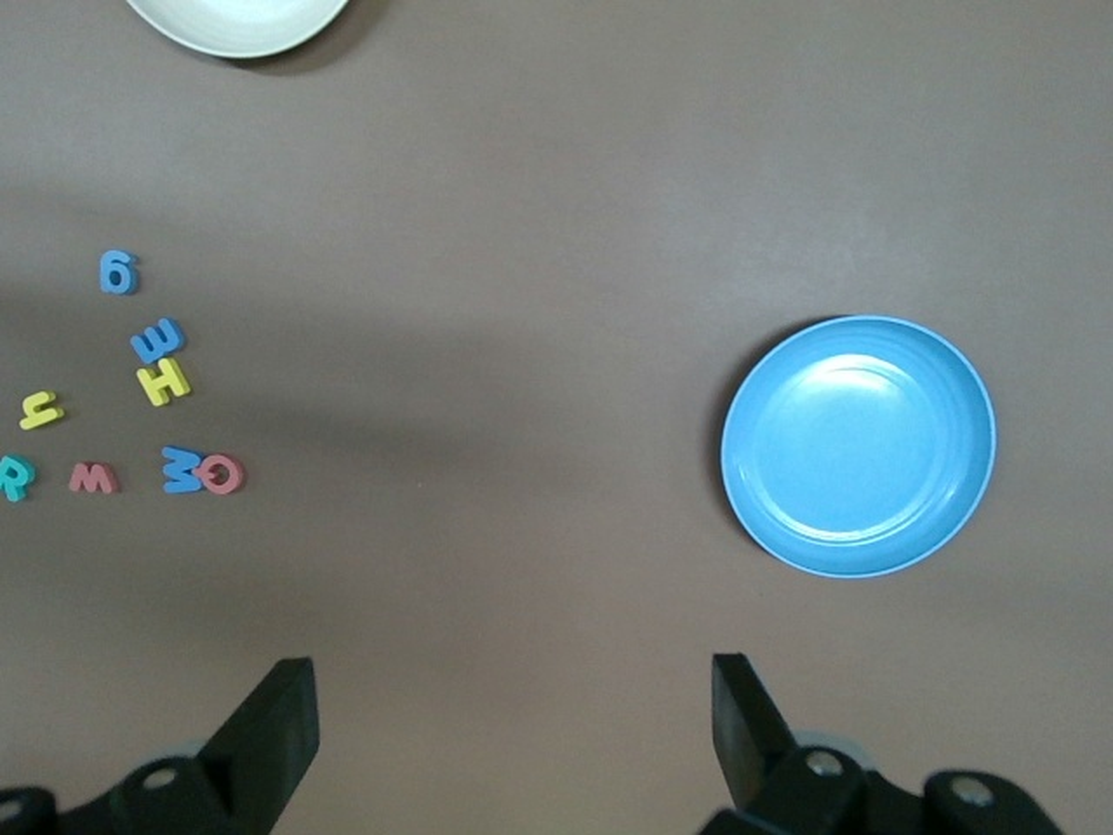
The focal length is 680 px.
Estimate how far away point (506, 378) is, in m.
0.518
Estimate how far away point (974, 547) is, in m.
0.524
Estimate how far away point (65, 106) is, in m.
0.498
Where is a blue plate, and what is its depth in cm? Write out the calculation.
Position in the image: (859, 434)
Endpoints: (722, 447), (993, 447)
Size in the image = 993 - 722 = 271 px
Actual size ~ 19.5 cm
Distance from the camera = focal length * actual size / size in the image = 680 * 19.5 / 271 = 48.9 cm
